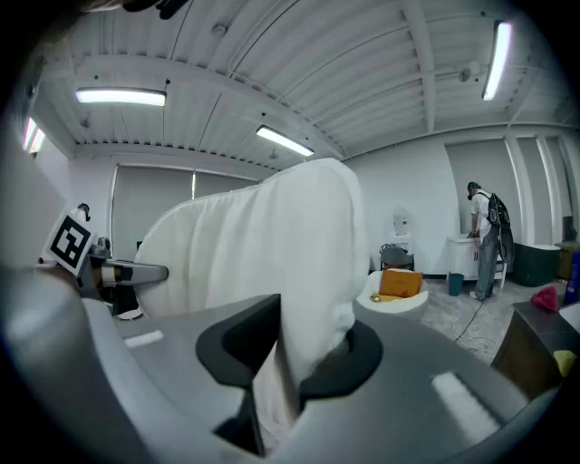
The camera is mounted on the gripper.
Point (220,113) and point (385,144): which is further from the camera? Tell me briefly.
Of the pair point (220,113) and point (385,144), the one farther out is point (385,144).
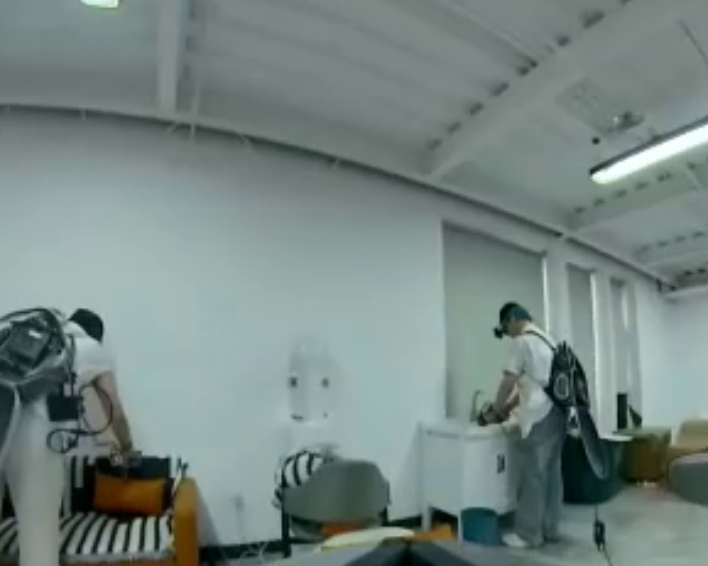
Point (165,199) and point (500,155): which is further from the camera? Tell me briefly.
Of the pair point (165,199) and point (500,155), the one farther out is point (500,155).
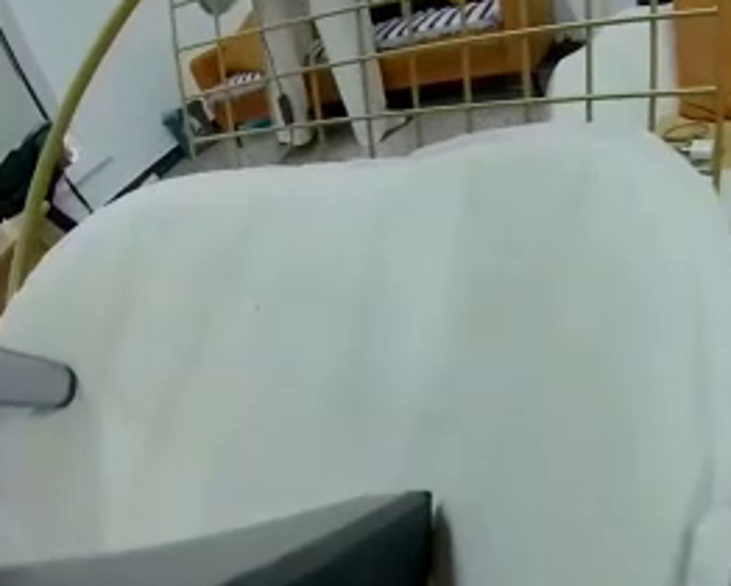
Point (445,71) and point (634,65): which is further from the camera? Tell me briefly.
Of the pair point (445,71) and point (634,65), the one farther out is point (445,71).
